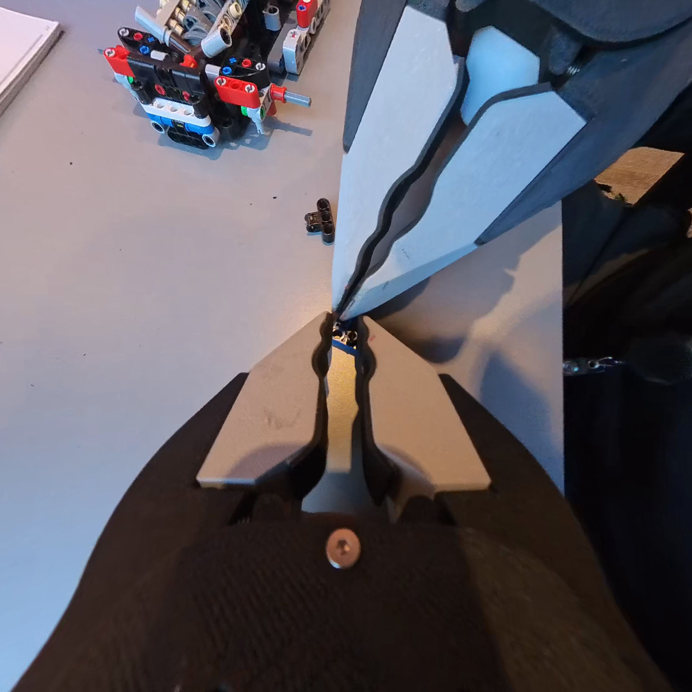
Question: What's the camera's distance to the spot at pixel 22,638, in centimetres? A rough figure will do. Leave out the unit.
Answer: 12

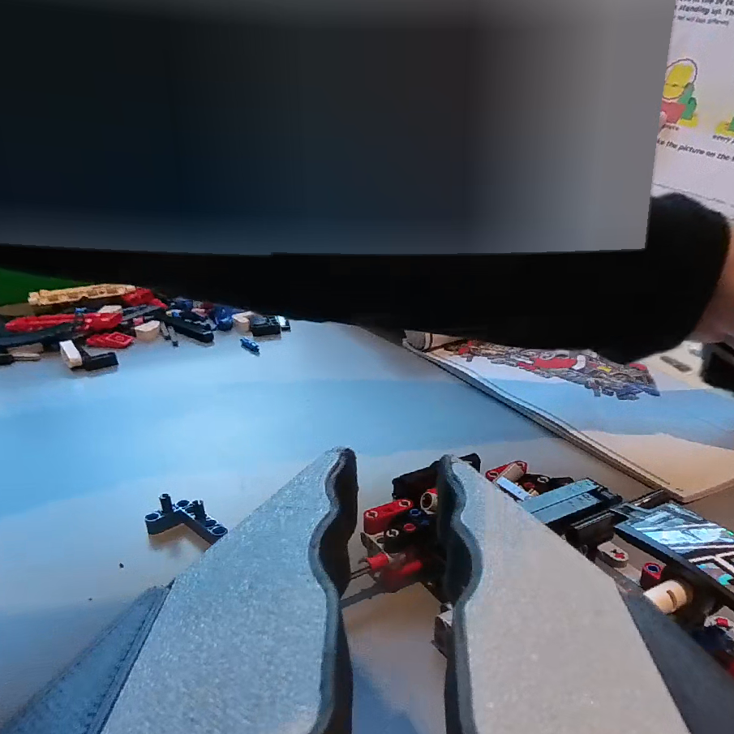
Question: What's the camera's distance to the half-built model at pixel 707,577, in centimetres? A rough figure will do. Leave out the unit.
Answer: 16

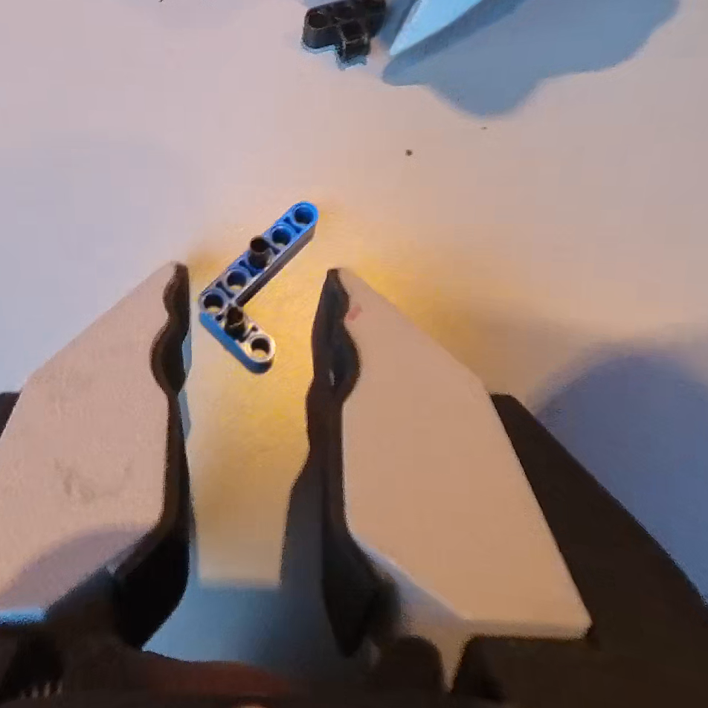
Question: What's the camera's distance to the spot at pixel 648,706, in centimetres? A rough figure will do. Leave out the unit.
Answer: 6

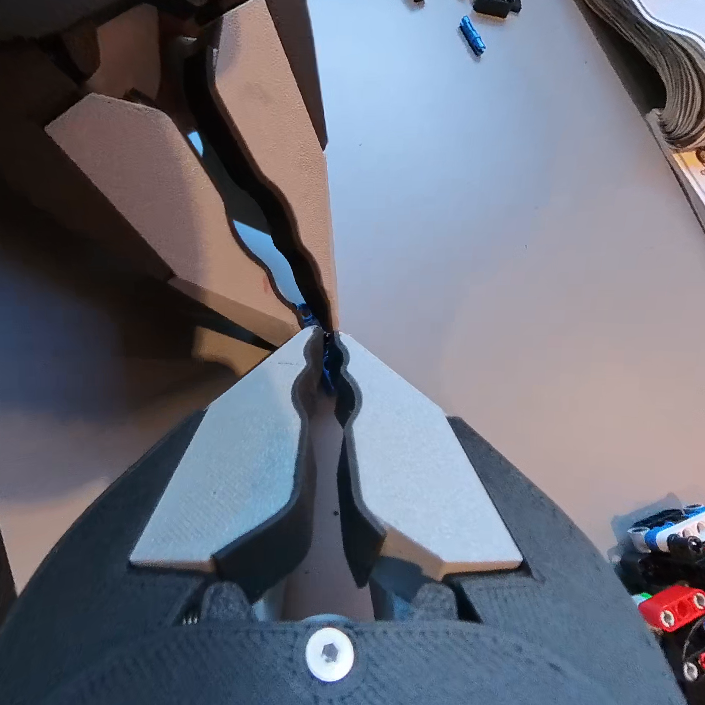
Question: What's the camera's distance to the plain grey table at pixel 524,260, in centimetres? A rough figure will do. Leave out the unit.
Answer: 21

